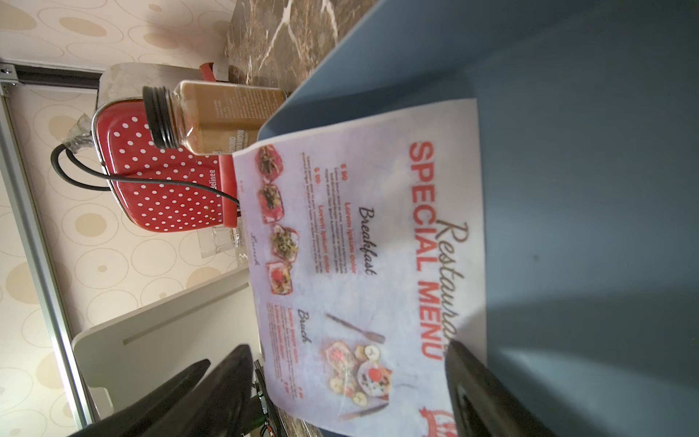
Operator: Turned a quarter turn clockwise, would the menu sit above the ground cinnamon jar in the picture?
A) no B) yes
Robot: A) no
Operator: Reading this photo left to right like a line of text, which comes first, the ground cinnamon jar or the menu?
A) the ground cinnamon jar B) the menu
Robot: A) the ground cinnamon jar
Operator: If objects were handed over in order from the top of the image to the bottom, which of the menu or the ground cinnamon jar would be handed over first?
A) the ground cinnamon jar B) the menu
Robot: A) the ground cinnamon jar
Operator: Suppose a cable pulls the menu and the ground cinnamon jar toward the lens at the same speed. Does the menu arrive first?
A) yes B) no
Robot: A) yes
